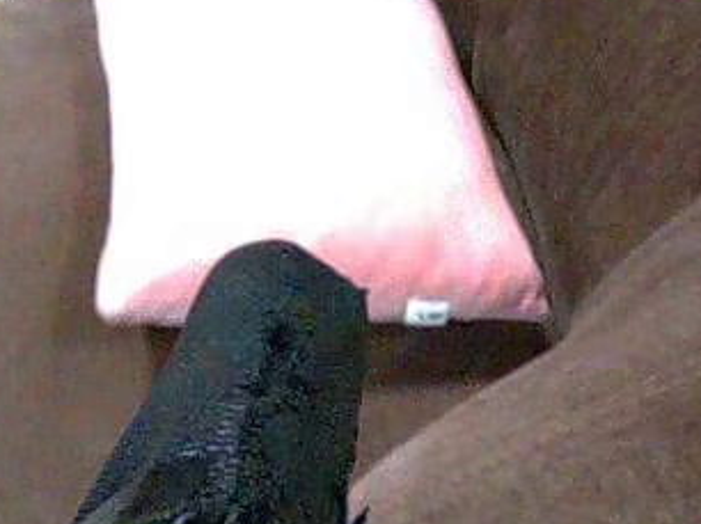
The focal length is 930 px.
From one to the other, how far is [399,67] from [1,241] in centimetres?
27.5

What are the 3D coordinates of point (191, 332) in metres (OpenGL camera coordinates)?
(-0.013, -0.006, -0.082)

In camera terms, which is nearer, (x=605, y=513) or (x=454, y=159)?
(x=605, y=513)

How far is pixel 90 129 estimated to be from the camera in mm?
688

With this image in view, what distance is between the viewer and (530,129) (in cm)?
70.5

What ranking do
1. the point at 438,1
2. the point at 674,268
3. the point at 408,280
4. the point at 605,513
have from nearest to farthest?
the point at 605,513 < the point at 674,268 < the point at 408,280 < the point at 438,1

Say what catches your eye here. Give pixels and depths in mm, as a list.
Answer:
- small white tag (422, 314): 569 mm

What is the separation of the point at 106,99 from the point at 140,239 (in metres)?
0.24

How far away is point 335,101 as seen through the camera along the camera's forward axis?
1.888ft

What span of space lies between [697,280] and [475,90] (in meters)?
0.48

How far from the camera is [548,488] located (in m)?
0.31

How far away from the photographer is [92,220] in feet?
2.08

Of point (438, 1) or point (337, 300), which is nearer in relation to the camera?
point (337, 300)

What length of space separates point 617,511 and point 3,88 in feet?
1.91

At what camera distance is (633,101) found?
0.58m

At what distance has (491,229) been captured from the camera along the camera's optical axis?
0.57 m

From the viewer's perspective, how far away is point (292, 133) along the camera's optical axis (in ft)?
1.82

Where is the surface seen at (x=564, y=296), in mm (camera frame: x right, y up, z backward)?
(143, -24, -609)
